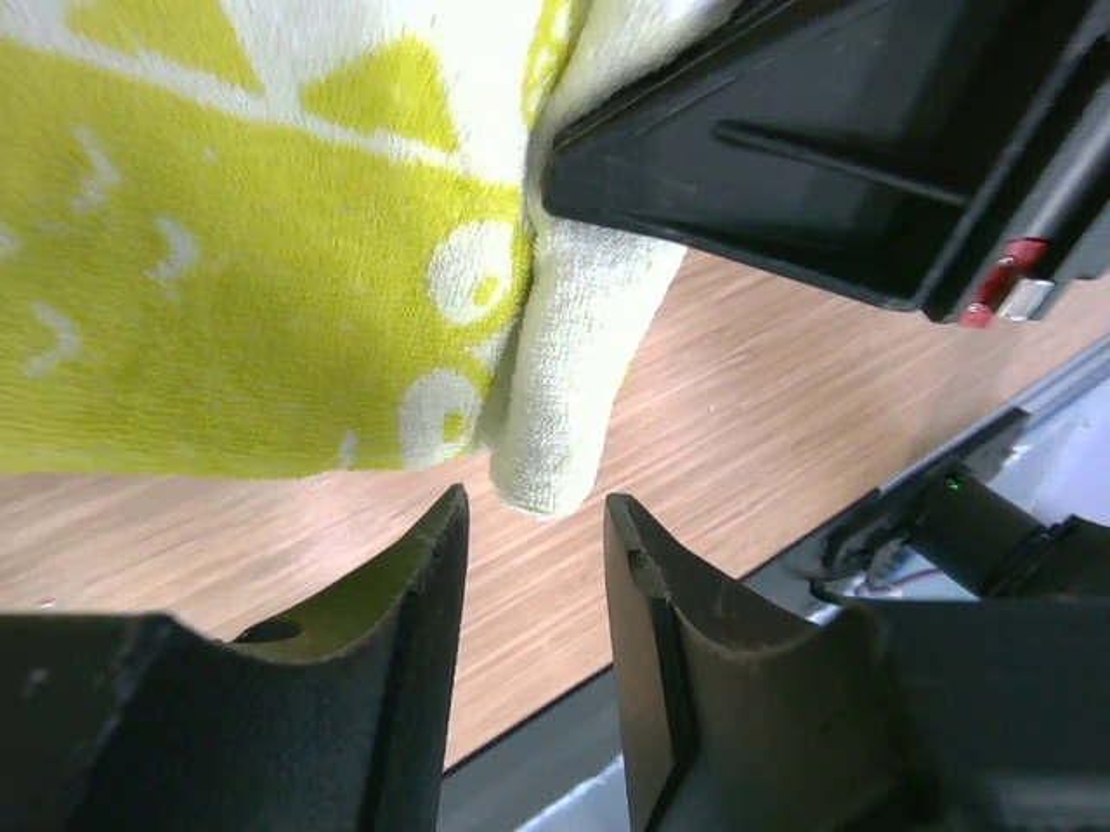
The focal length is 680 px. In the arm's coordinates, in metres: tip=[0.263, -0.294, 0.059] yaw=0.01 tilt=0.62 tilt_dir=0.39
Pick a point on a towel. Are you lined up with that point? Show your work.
Towel: at (287, 264)
Spot straight below the gripper: (477, 434)
Error right in the picture ≈ -0.035 m
Error up in the picture ≈ 0.055 m
Picture right, in the arm's axes = (cos(yaw), sin(yaw)) = (cos(0.01), sin(0.01)) = (1.000, 0.010)
Picture up, in the arm's axes = (-sin(yaw), cos(yaw)) = (-0.010, 1.000)
Move = error right * picture right + error up * picture up = -0.035 * (1.000, 0.010) + 0.055 * (-0.010, 1.000) = (-0.036, 0.055) m
New position = tip + move = (0.263, -0.294) + (-0.036, 0.055) = (0.227, -0.239) m
Length of the move = sqrt((-0.036)^2 + 0.055^2) = 0.066 m
Lined up (within 0.02 m)? 0.066 >= 0.02, so no
